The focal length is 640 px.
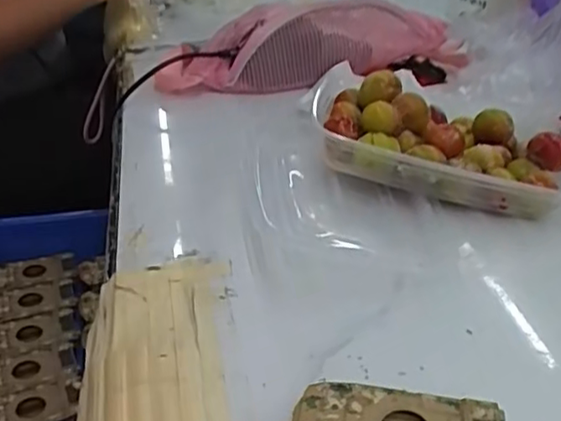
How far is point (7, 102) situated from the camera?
0.806 meters

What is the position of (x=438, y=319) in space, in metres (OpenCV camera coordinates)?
(0.098, 0.068, 0.393)

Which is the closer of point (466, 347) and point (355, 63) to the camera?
point (466, 347)

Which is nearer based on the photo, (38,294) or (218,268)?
(218,268)

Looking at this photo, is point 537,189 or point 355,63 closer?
point 537,189

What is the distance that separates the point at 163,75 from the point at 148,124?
52 millimetres

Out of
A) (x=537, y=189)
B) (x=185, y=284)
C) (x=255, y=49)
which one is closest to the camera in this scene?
(x=185, y=284)

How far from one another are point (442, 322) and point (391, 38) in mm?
467

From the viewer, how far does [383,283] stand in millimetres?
412

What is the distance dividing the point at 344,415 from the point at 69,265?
20.74 inches

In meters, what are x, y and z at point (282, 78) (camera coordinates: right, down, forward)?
(0.002, -0.142, 0.691)

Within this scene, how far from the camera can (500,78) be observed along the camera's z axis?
2.027ft

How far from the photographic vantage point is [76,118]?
33.44 inches

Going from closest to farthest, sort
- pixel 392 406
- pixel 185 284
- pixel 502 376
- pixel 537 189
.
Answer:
pixel 392 406
pixel 502 376
pixel 185 284
pixel 537 189

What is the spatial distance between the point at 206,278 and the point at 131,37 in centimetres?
48.1

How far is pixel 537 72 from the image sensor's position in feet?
1.957

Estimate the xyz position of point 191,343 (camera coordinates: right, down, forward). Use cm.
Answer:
(-5.1, 7.6, 36.7)

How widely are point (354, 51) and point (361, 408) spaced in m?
0.494

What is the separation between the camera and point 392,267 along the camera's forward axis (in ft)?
1.381

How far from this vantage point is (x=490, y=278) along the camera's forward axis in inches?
16.33

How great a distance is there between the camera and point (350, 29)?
731mm

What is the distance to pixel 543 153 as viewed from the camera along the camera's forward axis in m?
0.502

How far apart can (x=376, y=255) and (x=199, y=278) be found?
11.9 cm
